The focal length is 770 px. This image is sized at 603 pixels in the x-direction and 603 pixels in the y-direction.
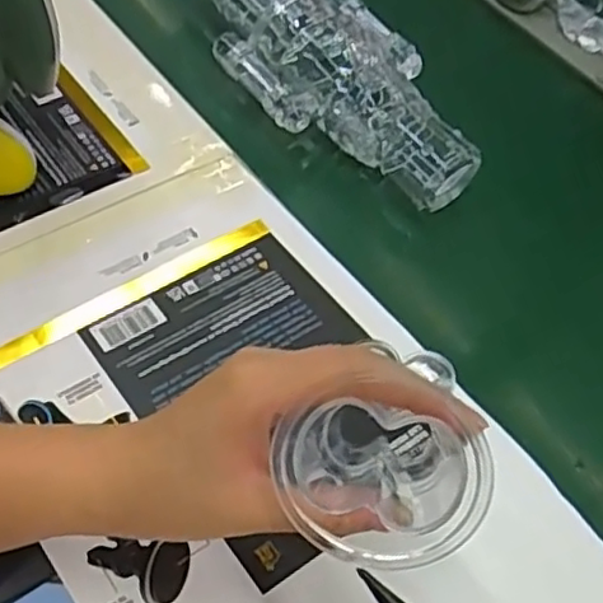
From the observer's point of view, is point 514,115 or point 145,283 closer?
point 145,283

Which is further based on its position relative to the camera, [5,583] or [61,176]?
[61,176]

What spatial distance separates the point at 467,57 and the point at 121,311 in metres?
0.491

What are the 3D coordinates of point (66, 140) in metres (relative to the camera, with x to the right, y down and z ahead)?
(-0.162, -0.111, 0.527)

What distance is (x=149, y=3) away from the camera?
3.001 feet

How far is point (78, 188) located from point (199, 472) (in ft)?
0.921

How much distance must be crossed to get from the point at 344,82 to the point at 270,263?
14.1cm

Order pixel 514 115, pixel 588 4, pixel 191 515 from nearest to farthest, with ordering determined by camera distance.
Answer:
1. pixel 191 515
2. pixel 588 4
3. pixel 514 115

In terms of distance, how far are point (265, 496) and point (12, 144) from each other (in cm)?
30.4

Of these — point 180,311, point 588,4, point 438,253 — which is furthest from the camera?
point 438,253

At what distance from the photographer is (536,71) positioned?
0.764m

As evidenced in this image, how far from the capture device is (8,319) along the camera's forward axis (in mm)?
434

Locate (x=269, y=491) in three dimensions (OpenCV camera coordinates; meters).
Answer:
(-0.012, 0.070, 0.281)

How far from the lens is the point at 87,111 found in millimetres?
539

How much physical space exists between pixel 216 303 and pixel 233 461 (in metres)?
0.196

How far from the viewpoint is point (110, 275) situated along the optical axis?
1.526 feet

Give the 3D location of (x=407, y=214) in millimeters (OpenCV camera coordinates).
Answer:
(119, -98, 907)

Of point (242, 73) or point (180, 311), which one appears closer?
point (180, 311)

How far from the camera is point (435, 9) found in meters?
0.761

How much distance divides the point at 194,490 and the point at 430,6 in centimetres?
61.1

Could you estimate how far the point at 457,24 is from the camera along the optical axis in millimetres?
763

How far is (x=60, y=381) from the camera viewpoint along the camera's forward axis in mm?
416

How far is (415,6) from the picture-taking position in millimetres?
765
